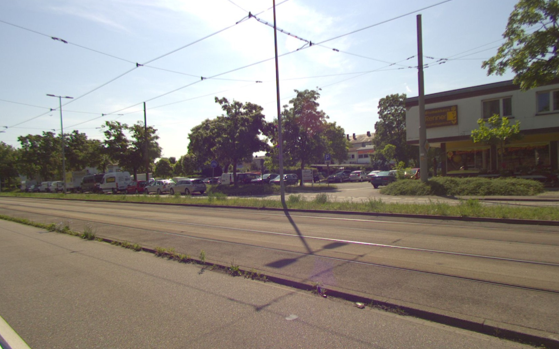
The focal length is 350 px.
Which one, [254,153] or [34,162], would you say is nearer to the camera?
[254,153]

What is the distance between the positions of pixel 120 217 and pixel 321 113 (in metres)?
23.8

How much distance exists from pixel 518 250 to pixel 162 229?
9102 millimetres

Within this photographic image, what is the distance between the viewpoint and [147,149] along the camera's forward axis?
44.6 metres

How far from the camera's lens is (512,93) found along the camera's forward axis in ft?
76.8

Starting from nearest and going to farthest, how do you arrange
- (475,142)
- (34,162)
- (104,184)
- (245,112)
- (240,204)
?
(240,204) < (475,142) < (245,112) < (104,184) < (34,162)

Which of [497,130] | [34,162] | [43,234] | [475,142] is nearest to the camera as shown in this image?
[43,234]

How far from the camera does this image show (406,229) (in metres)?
8.75

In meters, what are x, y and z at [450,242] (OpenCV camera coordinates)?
(3.44, 1.34, 6.99)

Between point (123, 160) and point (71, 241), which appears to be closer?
point (71, 241)

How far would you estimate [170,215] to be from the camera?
48.7ft

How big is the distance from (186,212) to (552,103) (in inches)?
918

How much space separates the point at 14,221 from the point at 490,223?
18.3 m

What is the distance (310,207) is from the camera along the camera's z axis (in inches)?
528

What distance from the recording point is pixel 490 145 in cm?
2606

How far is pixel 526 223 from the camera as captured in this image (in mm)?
8670

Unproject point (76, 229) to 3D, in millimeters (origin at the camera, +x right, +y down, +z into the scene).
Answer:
(-6672, 1746, 11316)

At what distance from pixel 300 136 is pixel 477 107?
49.9 feet

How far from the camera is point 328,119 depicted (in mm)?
34156

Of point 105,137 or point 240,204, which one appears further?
point 105,137

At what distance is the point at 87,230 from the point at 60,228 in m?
0.98

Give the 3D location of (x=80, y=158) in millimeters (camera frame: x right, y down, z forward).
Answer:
(-29951, -2313, 51900)

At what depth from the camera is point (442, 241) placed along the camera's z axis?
7088mm
